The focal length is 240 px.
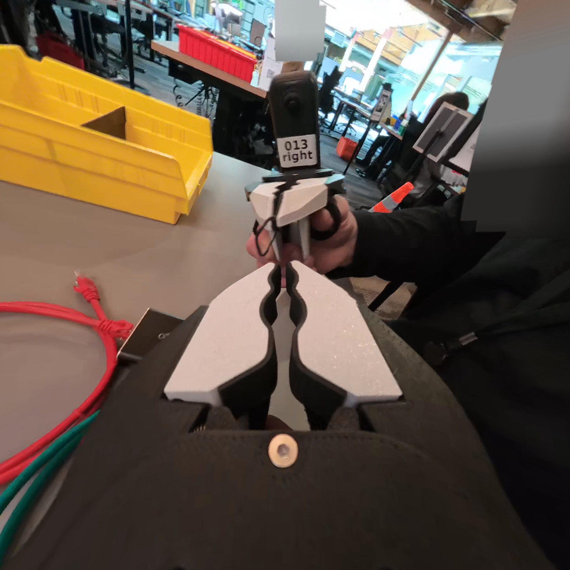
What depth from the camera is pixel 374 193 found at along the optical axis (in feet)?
12.04

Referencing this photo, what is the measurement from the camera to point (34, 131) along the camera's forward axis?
257 mm

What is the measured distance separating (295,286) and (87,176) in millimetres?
342

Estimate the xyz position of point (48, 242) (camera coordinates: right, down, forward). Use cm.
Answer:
(-25.9, -4.6, 26.2)

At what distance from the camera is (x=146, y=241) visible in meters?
0.31

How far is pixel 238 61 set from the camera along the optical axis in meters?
1.32

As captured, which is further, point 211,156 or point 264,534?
point 211,156

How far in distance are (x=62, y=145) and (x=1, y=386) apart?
253 mm

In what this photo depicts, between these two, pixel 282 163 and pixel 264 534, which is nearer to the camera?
pixel 264 534

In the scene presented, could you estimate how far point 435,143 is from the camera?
1687 mm

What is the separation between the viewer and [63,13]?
3038 mm

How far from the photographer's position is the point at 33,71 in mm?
367

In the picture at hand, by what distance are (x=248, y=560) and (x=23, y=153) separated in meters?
0.42

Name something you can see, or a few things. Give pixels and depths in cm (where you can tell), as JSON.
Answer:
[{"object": "green cord", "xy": [46, 456]}, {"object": "red plug", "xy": [118, 328], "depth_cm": 20.3}, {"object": "black switch", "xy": [154, 333], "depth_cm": 20.8}, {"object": "yellow bin", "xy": [108, 160], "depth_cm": 28.1}]

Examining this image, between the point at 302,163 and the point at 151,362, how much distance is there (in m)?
0.25

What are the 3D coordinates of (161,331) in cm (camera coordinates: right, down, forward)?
(-11.0, 4.1, 21.2)

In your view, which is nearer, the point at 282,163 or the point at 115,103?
the point at 282,163

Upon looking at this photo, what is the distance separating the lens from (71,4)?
83.11 inches
